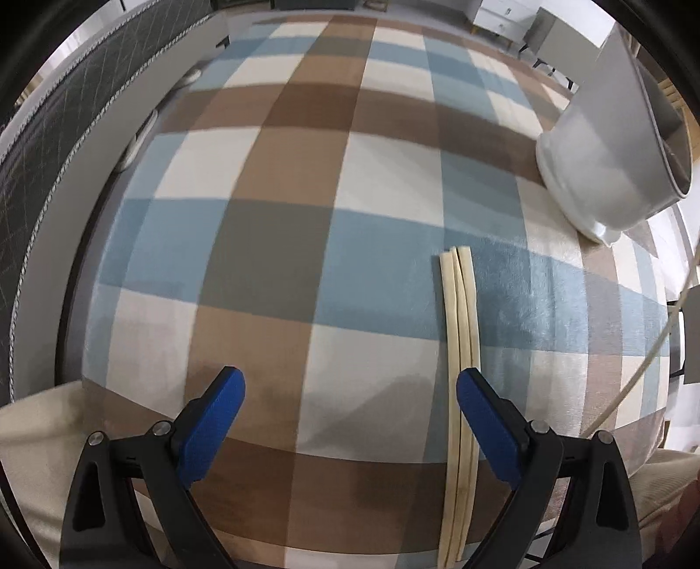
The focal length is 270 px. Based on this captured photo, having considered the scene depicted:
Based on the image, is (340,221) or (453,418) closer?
(453,418)

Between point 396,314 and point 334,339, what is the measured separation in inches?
1.26

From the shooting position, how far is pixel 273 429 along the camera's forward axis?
114 mm

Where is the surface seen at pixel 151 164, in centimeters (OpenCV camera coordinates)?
(-14.9, -10.1, 14.3)

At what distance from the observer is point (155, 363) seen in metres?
0.116

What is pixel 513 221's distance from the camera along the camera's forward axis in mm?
149

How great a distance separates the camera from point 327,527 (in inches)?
4.05

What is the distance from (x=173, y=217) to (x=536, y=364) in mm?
236

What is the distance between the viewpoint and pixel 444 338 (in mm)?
129

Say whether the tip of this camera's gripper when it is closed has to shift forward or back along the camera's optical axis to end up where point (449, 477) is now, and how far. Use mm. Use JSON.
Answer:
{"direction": "back", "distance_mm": 19}

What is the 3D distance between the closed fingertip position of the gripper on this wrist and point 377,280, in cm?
4.6

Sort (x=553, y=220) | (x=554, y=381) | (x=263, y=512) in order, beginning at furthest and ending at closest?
(x=553, y=220) > (x=554, y=381) > (x=263, y=512)

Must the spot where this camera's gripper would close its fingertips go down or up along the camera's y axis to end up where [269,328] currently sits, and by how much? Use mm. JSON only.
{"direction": "up", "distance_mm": 21}

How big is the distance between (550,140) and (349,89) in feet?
0.544

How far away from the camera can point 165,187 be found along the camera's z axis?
140 mm

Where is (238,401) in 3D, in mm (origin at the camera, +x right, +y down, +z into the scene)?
(-47, 44, 102)

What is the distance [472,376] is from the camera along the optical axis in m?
0.096

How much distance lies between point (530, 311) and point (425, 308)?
0.232ft

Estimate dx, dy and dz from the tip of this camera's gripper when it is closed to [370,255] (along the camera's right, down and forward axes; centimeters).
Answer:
(1.1, -5.7, 0.6)

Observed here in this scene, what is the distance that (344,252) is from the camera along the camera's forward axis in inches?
5.35

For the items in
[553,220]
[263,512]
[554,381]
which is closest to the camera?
[263,512]

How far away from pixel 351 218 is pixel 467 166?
9.4cm

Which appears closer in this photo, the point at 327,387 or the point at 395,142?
the point at 327,387

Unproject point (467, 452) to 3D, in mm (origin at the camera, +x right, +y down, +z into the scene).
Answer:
(61, 79, 113)

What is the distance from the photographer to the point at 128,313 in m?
0.120

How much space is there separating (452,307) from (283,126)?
159mm

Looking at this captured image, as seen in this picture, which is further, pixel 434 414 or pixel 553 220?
pixel 553 220
